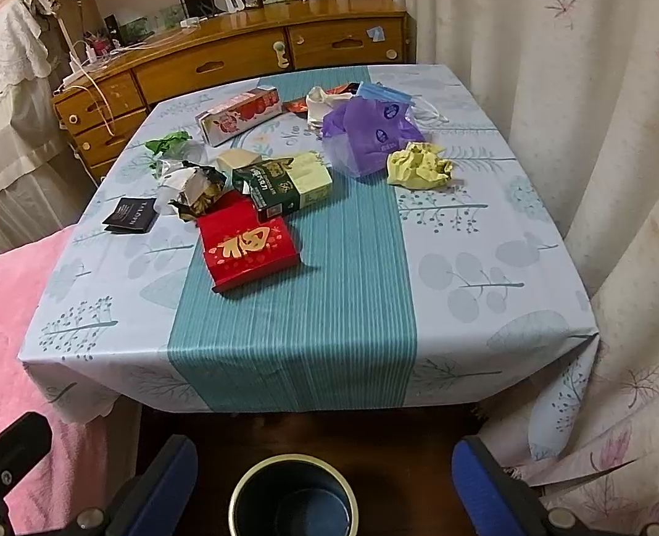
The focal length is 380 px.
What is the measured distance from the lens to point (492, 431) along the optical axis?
2.020 feet

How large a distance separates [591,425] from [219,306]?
491 millimetres

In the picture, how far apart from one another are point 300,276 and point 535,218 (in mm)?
276

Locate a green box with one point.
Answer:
(287, 184)

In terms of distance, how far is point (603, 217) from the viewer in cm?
33.6

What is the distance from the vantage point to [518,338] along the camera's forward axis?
0.998 ft

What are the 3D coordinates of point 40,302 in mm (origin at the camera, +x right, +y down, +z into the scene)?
(-387, 26, 399)

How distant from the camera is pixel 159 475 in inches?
3.32

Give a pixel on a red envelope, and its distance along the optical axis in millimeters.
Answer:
(248, 249), 372 millimeters

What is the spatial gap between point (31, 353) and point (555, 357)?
0.590 m

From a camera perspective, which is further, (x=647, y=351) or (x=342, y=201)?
(x=342, y=201)

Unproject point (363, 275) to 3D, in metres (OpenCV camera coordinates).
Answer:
(0.032, 0.007, 0.358)

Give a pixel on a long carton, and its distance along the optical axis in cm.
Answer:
(239, 113), 55.2 cm

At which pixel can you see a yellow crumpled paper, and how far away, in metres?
(419, 163), 0.412 metres

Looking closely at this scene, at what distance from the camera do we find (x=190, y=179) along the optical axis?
1.349 ft

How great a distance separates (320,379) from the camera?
0.347 metres

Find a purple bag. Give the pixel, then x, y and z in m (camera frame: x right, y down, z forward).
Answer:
(373,134), at (0.054, -0.167, 0.450)

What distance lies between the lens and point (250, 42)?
0.967m

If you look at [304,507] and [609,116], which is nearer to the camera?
[609,116]

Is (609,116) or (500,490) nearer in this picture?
(500,490)

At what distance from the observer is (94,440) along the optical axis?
18.96 inches

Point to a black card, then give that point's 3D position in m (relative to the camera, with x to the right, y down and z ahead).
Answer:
(131, 215), at (-0.265, -0.081, 0.459)

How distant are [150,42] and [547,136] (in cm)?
132.6
